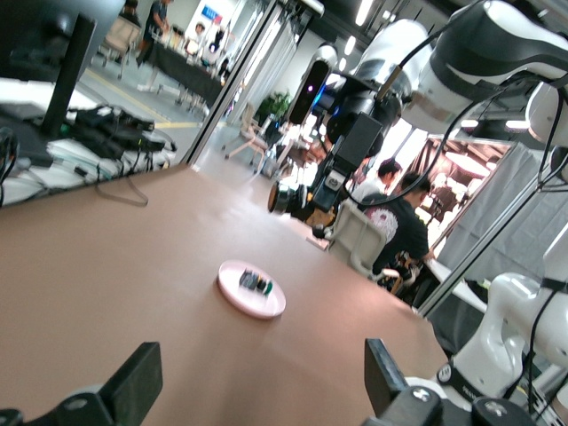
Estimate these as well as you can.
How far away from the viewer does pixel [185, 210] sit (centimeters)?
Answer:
104.4cm
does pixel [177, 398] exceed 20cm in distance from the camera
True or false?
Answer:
true
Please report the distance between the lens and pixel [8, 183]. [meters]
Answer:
0.682m
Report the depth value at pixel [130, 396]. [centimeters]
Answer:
12.1cm
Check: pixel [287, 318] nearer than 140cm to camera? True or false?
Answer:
true
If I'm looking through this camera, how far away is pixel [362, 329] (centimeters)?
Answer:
104.8cm
